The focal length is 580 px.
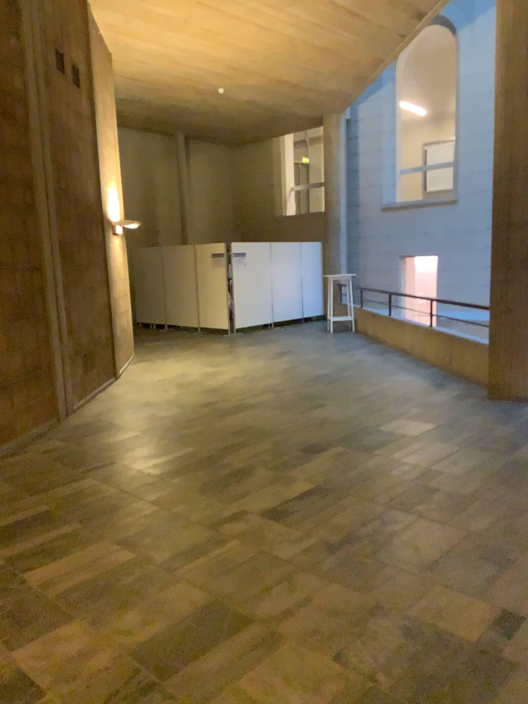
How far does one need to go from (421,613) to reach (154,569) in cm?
130

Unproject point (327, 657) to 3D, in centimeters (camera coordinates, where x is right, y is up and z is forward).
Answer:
(25, -121, 225)

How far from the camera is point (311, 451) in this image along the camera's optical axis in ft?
15.3

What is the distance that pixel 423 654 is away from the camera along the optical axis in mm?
2248

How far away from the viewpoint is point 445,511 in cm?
345

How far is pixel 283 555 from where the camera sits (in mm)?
3025

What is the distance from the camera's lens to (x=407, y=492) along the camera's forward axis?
3.76 metres

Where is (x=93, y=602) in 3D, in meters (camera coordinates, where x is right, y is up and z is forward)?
(-0.77, -1.18, 2.66)

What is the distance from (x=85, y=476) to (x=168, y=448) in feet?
2.58

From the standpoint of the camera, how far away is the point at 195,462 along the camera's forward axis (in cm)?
450

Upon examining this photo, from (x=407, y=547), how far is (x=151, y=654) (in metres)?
1.43

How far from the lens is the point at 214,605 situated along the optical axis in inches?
103

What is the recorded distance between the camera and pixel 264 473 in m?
4.23

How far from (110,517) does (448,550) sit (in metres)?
1.97

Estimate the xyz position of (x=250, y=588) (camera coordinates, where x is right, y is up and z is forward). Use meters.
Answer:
(-0.06, -1.15, 2.73)

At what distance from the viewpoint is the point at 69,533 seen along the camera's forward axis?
3.34 m
